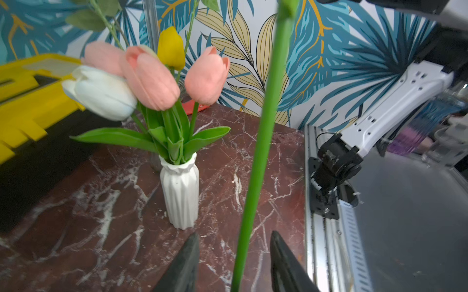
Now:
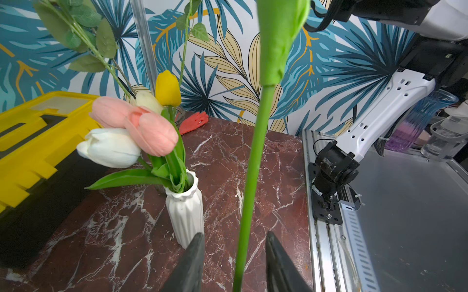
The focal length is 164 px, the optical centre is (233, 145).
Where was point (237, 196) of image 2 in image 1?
[234, 182]
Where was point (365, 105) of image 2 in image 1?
[372, 104]
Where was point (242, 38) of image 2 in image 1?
[252, 20]
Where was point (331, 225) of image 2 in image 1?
[328, 219]
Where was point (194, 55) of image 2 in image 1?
[201, 35]
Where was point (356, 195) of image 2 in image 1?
[354, 193]
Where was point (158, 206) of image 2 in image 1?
[152, 184]
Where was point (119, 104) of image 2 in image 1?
[116, 52]
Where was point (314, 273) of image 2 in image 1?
[307, 265]
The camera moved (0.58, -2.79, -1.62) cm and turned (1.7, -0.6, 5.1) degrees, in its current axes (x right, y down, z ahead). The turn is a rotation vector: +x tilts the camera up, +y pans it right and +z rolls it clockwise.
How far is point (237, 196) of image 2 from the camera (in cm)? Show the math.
Match in image 1: (234, 182)
Lens distortion: small
With the camera's turn undone = (234, 182) rotated by (-1.7, 0.6, -5.1) degrees = (239, 187)
Parallax in y = 187 − 196 = -9 px, too small to triangulate
Depth ≈ 46.5 cm
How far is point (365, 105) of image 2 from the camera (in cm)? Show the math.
Match in image 1: (372, 104)
Lens distortion: small
With the camera's turn undone = (372, 104) rotated by (-1.7, 0.6, -5.1) degrees = (370, 97)
Parallax in y = 97 − 105 = -8 px, too small to triangulate
Depth ≈ 63.1 cm
